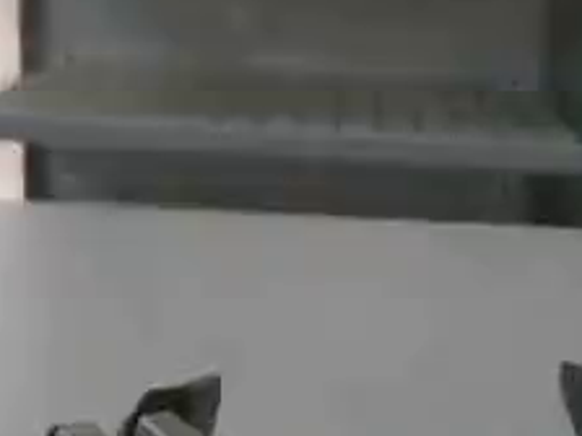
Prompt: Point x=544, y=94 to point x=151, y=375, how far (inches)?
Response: 47.2

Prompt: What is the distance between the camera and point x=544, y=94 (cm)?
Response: 148.0

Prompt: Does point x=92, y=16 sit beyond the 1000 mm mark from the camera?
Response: yes

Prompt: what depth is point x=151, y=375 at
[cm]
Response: 44.0

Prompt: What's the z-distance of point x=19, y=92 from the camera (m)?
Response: 1.340

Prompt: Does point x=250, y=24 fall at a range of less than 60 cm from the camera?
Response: no

